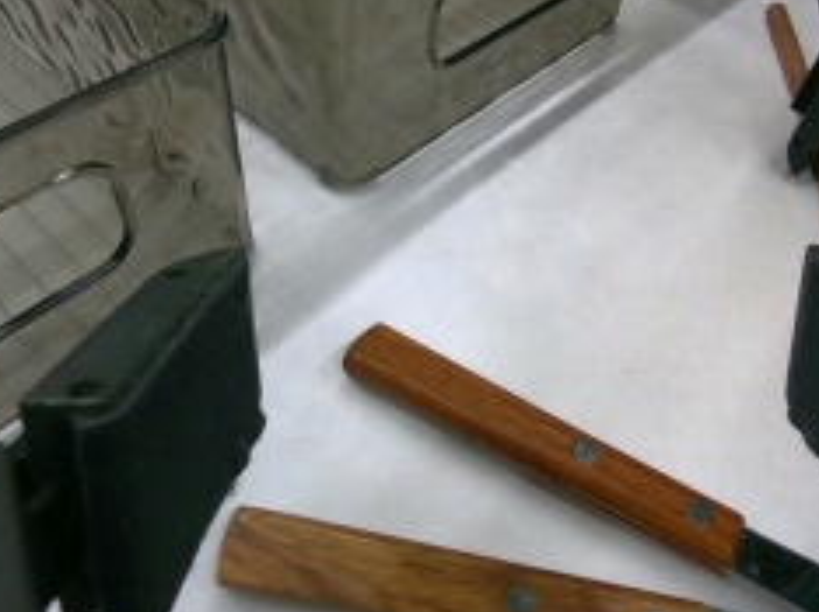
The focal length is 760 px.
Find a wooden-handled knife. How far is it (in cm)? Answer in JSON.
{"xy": [593, 470], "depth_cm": 17.0}
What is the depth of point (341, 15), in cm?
18.5
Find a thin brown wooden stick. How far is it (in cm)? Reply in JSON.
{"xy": [778, 19], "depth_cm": 32.0}
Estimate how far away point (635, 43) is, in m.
0.30
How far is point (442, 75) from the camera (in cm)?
23.1
